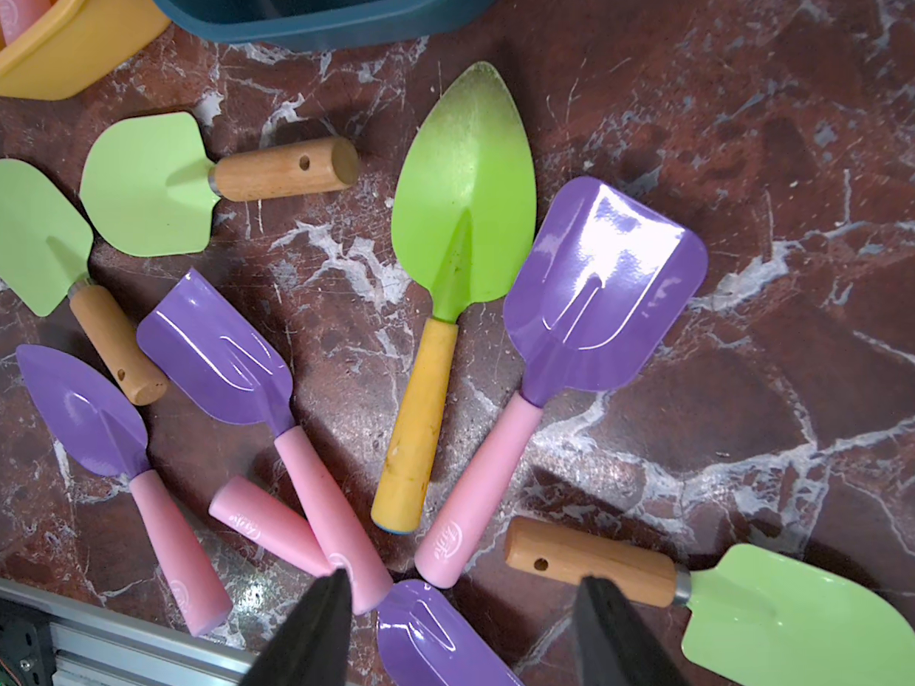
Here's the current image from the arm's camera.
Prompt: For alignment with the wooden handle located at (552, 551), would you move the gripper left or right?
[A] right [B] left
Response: [A]

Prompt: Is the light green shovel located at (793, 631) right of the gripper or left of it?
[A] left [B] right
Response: [B]

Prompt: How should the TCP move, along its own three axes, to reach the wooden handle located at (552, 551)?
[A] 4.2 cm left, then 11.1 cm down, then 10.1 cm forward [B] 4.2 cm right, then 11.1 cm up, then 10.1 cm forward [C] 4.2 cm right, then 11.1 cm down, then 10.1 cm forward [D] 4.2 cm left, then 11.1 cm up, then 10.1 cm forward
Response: [C]

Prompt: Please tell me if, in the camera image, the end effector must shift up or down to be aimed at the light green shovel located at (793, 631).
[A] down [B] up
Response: [A]

